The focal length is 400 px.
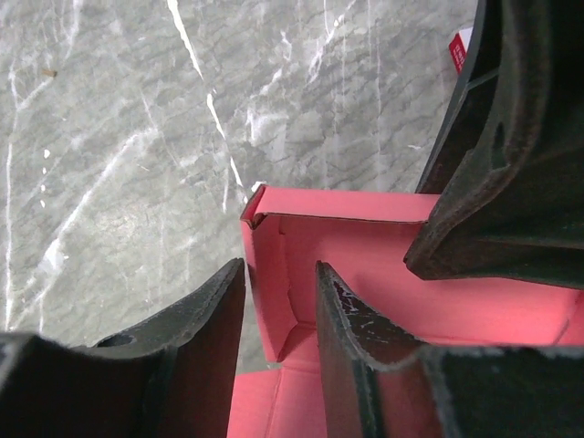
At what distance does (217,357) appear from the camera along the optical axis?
0.090 metres

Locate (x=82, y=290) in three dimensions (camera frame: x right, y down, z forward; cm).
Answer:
(-11.4, 3.9, 21.5)

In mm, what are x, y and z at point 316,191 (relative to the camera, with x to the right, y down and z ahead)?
(9, -10, 140)

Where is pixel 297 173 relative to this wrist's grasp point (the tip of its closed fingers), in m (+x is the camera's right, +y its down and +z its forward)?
(0.007, -0.043, 0.064)

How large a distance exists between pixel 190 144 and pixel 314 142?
0.070 metres

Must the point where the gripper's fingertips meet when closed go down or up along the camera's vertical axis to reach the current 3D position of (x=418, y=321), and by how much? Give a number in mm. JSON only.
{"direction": "down", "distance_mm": 28}

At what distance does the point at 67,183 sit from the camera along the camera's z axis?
0.227 m

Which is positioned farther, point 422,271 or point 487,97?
point 422,271

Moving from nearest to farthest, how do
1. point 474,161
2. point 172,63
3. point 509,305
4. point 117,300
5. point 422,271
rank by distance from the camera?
1. point 474,161
2. point 422,271
3. point 509,305
4. point 117,300
5. point 172,63

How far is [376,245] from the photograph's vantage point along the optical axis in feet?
0.536

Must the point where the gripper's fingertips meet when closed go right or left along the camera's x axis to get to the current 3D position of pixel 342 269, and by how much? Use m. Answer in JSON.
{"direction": "right", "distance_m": 0.027}

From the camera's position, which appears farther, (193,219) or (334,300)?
(193,219)

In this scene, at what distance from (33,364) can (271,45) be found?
0.739 ft

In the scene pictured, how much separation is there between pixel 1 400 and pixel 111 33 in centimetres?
25.9

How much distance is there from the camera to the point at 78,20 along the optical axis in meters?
0.244

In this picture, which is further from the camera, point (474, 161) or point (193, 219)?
point (193, 219)

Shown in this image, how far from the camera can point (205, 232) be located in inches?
8.41

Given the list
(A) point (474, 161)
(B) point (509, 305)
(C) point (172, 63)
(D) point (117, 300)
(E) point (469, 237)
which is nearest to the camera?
(A) point (474, 161)

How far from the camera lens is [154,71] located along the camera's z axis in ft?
0.763

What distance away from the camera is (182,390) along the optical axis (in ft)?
0.209

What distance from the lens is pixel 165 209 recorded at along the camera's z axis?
218 mm

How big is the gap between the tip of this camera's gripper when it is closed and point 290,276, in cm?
3.1

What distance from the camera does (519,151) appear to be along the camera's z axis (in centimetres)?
6.5

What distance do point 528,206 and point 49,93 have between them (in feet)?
0.851

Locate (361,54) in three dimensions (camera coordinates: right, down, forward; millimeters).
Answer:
(39, -93, 221)

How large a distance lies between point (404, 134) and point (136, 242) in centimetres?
15.7

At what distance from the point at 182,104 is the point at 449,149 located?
6.30 inches
